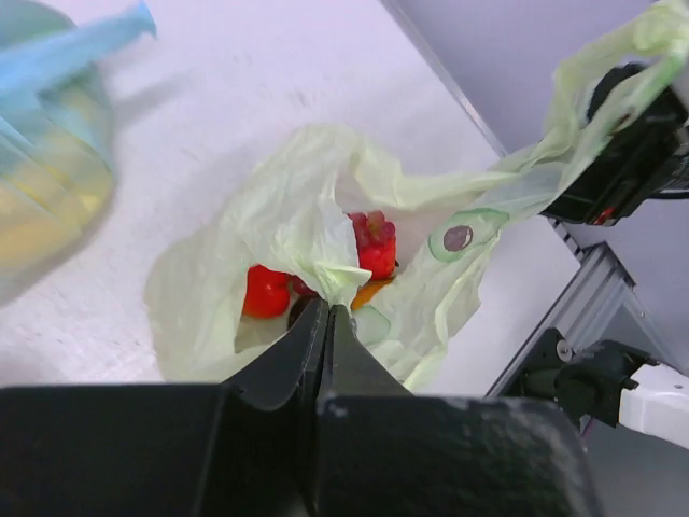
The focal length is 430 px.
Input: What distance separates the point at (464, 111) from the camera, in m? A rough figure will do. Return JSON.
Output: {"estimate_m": 0.66}
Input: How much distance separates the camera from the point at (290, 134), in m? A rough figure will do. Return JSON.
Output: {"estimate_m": 0.53}
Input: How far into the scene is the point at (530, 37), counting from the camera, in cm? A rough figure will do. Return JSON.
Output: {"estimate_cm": 60}
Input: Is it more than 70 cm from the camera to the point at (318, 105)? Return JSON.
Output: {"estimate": false}
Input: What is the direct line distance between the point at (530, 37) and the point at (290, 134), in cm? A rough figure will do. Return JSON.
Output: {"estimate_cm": 38}
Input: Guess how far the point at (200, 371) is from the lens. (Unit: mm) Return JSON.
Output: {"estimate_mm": 386}
